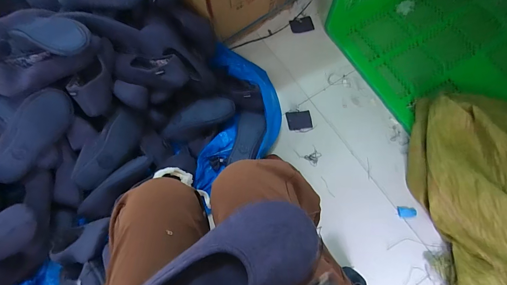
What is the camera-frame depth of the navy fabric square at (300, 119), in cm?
89.7
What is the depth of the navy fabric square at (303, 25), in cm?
100.8
